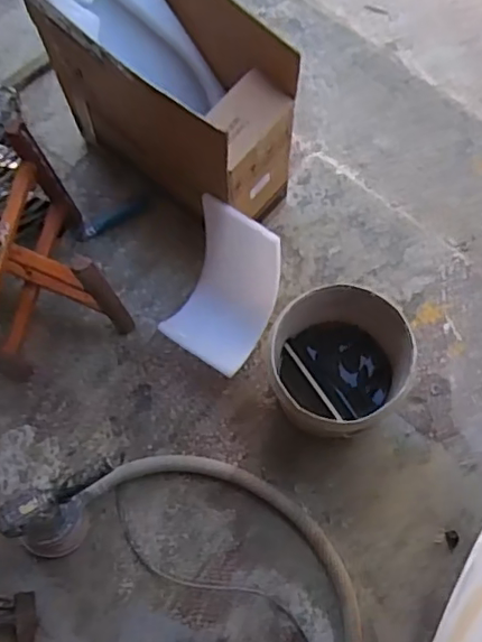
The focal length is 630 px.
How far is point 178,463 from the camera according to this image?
1.319 meters

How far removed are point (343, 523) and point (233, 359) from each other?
0.416 m

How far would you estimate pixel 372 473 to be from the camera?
1.263 m

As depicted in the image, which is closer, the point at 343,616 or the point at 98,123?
the point at 343,616

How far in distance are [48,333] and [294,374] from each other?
0.557 metres

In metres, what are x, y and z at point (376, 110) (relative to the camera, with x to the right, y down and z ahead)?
(0.327, -0.493, 1.595)

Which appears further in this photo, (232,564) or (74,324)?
(74,324)

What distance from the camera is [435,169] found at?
1.521 m

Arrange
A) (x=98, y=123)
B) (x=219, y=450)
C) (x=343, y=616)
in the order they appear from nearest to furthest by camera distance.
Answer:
(x=343, y=616), (x=219, y=450), (x=98, y=123)

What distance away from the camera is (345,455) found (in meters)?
1.279

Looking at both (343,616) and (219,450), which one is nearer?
(343,616)

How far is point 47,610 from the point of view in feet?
4.029

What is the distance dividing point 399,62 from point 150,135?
0.726 metres

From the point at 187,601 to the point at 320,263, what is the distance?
30.96 inches

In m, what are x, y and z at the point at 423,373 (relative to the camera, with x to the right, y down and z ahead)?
(0.398, 0.116, 1.349)

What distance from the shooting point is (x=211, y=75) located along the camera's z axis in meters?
1.348

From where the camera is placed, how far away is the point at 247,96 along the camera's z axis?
1.216 m

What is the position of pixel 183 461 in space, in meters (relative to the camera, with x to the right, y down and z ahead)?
(-0.123, 0.300, 1.316)

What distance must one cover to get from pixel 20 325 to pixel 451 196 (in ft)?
3.245

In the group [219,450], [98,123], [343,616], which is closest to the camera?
[343,616]

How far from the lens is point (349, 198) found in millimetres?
1506

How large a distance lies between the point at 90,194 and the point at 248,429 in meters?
0.663

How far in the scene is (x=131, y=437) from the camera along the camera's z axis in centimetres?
133.9
